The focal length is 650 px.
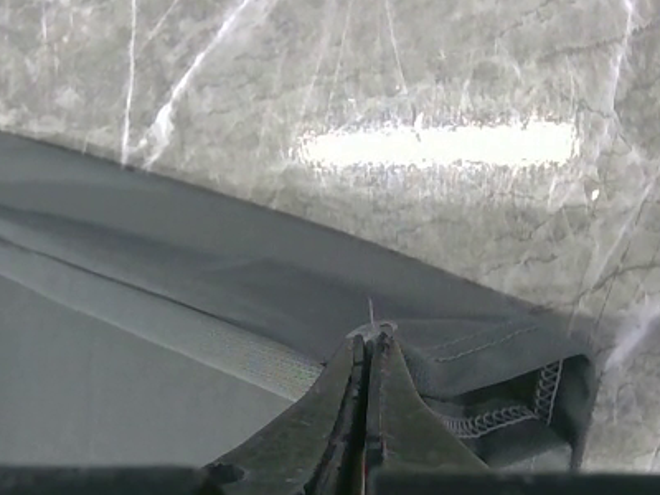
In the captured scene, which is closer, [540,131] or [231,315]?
[540,131]

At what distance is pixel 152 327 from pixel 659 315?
0.190 meters

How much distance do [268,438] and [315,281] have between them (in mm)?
156

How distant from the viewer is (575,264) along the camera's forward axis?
0.197 metres

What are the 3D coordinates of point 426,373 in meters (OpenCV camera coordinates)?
(0.027, 0.035, 0.179)

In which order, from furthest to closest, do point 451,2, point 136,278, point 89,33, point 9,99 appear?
point 9,99 > point 89,33 > point 136,278 > point 451,2

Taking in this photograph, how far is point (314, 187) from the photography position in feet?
0.846

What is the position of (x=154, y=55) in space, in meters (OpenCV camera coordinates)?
(-0.080, -0.088, 0.308)

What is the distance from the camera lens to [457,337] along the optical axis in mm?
198

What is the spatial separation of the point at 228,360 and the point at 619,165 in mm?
150

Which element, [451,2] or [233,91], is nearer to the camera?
[451,2]

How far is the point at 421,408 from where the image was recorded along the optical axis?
99 millimetres

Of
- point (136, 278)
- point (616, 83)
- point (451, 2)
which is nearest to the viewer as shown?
point (616, 83)

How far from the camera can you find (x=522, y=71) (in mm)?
202

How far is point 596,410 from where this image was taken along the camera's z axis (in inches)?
7.73

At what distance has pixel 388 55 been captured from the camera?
23.1 cm

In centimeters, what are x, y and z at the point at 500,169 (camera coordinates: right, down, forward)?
(5.6, -2.6, 20.9)

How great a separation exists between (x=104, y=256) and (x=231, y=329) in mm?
87

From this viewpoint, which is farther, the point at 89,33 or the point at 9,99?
the point at 9,99

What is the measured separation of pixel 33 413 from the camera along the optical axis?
41.2cm

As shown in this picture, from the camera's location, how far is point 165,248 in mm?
285

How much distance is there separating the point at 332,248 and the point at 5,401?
296mm
